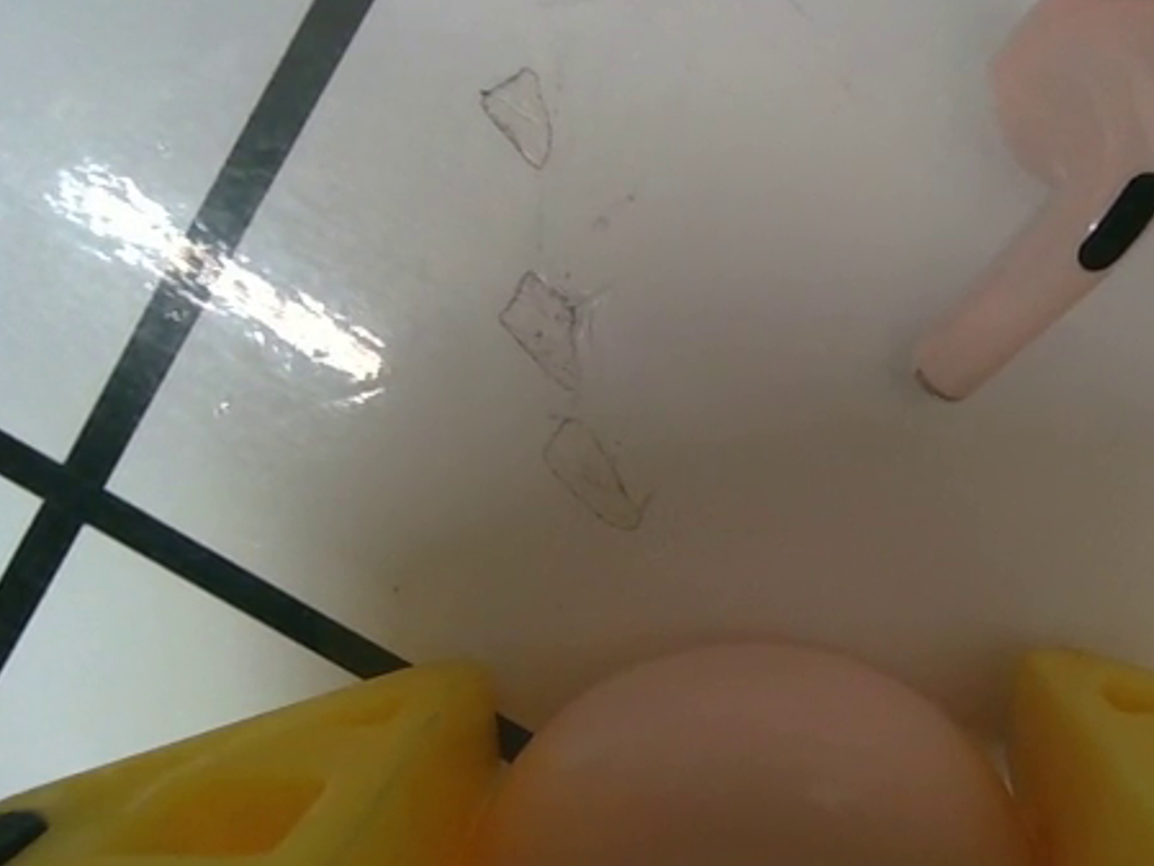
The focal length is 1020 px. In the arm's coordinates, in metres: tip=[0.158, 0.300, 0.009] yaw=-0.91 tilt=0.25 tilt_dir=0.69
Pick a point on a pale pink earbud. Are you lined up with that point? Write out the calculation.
Pale pink earbud: at (1106, 78)
Where the gripper would land: (749, 706)
Offset right in the picture ≈ 0.027 m
Offset up in the picture ≈ 0.055 m
Picture right, in the arm's axes = (cos(yaw), sin(yaw)) = (cos(-0.91), sin(-0.91)) = (0.614, -0.790)
Picture up, in the arm's axes = (-sin(yaw), cos(yaw)) = (0.790, 0.614)
Move = offset right * picture right + offset up * picture up = 0.027 * (0.614, -0.790) + 0.055 * (0.790, 0.614) = (0.060, 0.012) m
Goal = tip + move = (0.158, 0.300) + (0.060, 0.012) = (0.218, 0.312) m
Distance to move = sqrt(0.060^2 + 0.012^2) = 0.061 m
Lined up (within 0.02 m)? 0.061 >= 0.02, so no
